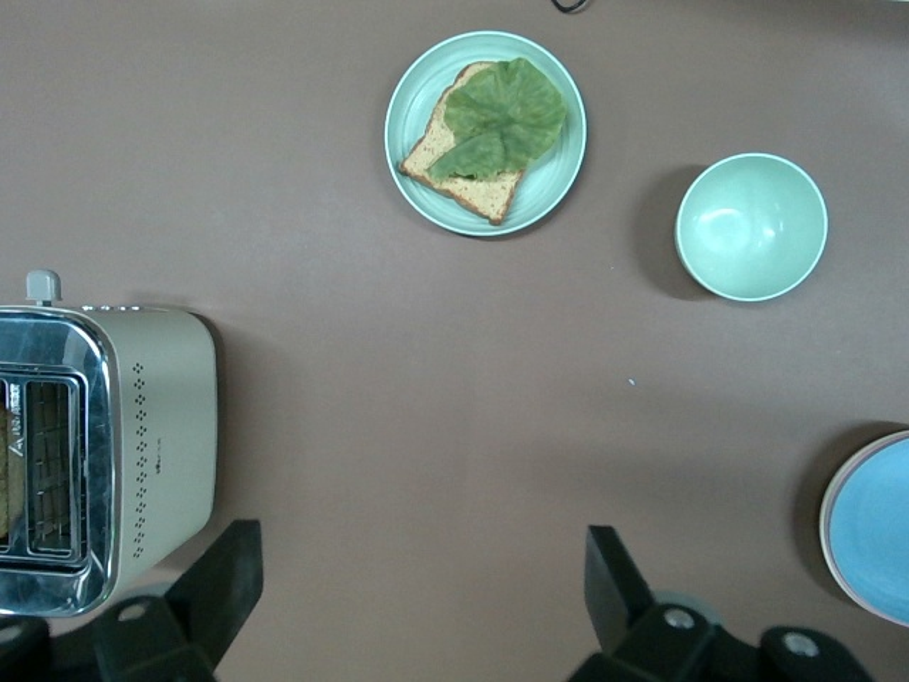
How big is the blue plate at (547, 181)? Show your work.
Real size ≈ 20.1 cm
Opposite edges: (485, 31), (485, 235)
Size in the image = 235 − 31 = 204 px
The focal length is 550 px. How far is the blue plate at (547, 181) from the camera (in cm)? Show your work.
Distance from the camera = focal length × real size ÷ size in the image = 550 × 20.1 ÷ 204 = 54.2 cm
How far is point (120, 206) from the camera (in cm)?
59.6
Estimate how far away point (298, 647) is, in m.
0.612
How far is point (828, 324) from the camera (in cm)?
55.4
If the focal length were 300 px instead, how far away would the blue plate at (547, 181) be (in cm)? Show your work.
Distance from the camera = focal length × real size ÷ size in the image = 300 × 20.1 ÷ 204 = 29.6 cm
